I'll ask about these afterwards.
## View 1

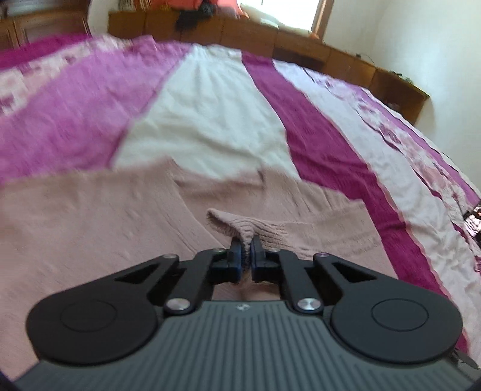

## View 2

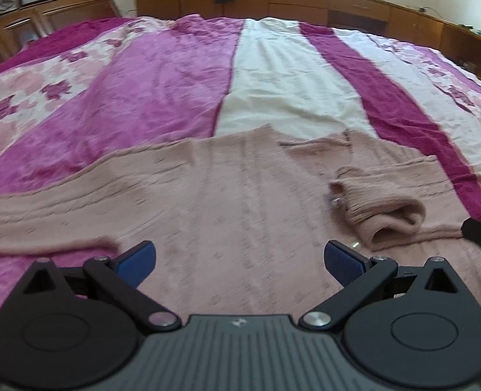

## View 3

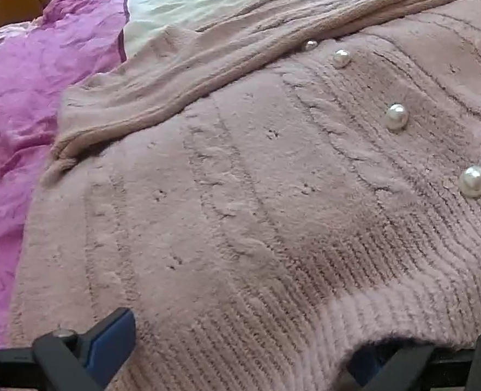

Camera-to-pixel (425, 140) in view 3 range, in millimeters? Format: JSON {"estimate_mm": 173}
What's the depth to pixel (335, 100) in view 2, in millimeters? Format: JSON {"estimate_mm": 495}
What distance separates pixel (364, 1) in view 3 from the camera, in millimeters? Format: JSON {"estimate_mm": 303}
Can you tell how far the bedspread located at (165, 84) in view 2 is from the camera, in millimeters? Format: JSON {"estimate_mm": 548}
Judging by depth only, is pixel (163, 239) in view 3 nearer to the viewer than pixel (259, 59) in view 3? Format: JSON {"estimate": true}
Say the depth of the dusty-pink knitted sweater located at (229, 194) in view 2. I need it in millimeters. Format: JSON {"estimate_mm": 313}
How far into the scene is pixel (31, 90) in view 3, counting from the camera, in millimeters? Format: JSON {"estimate_mm": 496}
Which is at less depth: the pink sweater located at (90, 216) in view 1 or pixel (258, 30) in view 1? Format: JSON {"estimate": "pink sweater located at (90, 216) in view 1"}
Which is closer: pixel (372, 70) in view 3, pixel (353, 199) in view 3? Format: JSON {"estimate": "pixel (353, 199) in view 3"}
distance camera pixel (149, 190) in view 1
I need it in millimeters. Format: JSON {"estimate_mm": 254}
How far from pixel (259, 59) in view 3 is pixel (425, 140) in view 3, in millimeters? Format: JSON {"estimate_mm": 160}
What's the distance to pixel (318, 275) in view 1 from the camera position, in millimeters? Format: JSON {"estimate_mm": 84}
